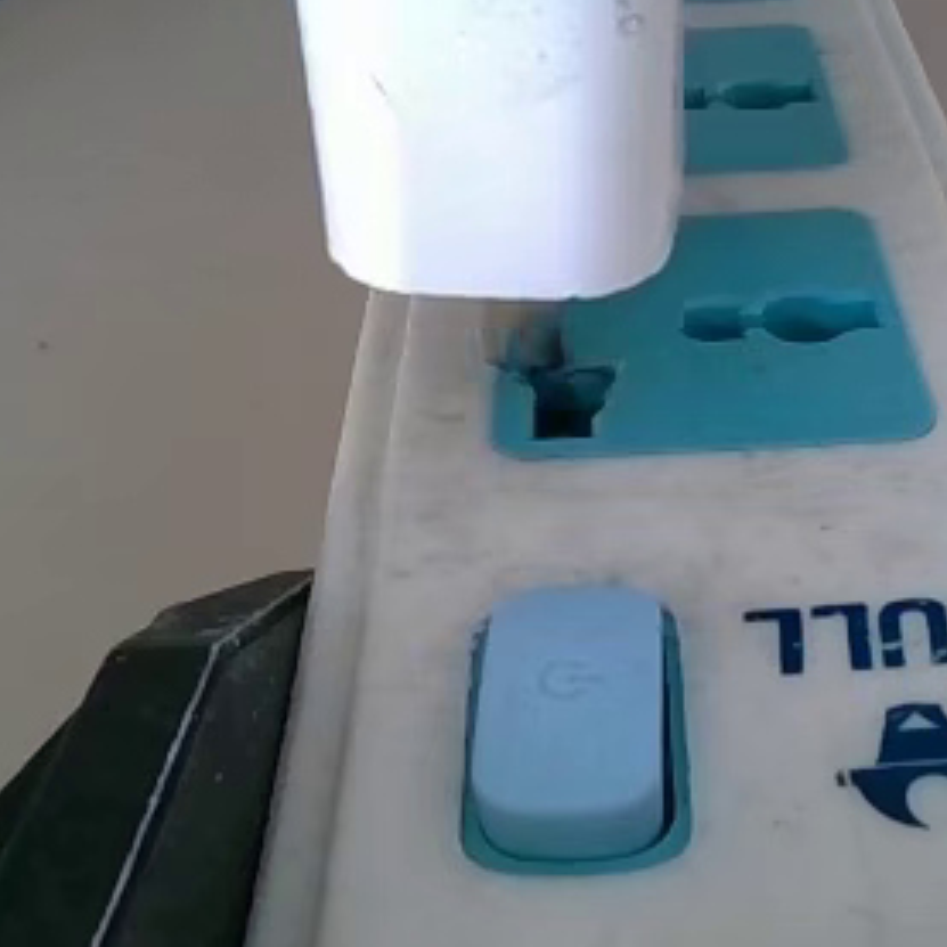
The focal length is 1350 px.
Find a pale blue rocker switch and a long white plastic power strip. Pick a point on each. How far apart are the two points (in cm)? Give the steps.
Pale blue rocker switch: pixel (565, 719), depth ~ 7.6 cm
Long white plastic power strip: pixel (712, 695), depth ~ 8.1 cm
Gap in the image plane ~ 0.9 cm
Depth gap = 8.1 - 7.6 = 0.5 cm
Total distance = sqrt(gap in the image plane**2 + depth gap**2) = sqrt(0.9**2 + 0.5**2) = 1.0 cm
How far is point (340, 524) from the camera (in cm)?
9.4
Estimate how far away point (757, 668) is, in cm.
8.2
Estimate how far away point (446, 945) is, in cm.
6.9
